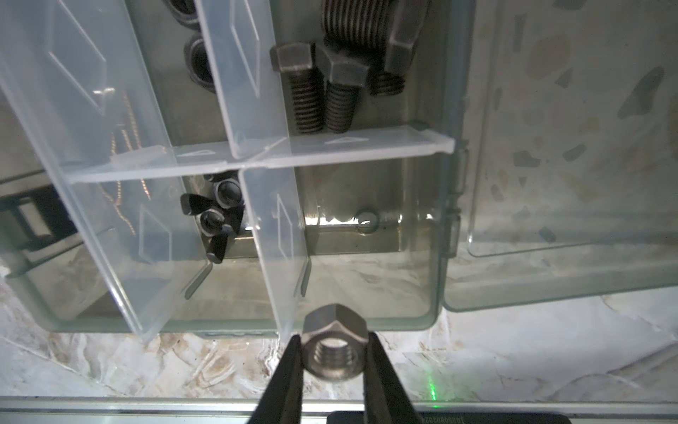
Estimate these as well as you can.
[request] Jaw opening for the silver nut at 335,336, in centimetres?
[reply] About 2.3 cm.
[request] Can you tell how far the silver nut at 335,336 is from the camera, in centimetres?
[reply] About 8.4 cm.
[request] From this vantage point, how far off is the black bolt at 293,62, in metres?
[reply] About 0.091 m.
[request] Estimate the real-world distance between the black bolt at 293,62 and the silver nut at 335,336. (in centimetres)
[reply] About 9.6 cm.
